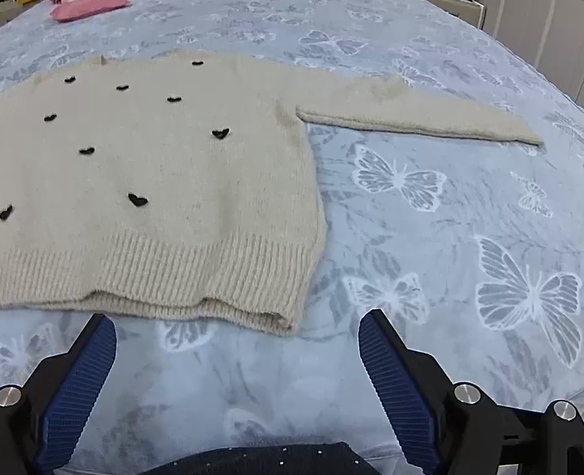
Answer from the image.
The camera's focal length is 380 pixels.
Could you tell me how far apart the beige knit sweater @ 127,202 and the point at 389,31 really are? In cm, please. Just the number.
78.6
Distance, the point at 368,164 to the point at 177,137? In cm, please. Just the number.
22.0
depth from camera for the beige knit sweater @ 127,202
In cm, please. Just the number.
32.4
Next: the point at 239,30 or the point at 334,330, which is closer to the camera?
point at 334,330
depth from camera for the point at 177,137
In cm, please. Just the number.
41.1
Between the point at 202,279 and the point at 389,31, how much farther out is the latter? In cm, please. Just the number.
53.6
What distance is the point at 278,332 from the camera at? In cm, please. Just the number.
26.0
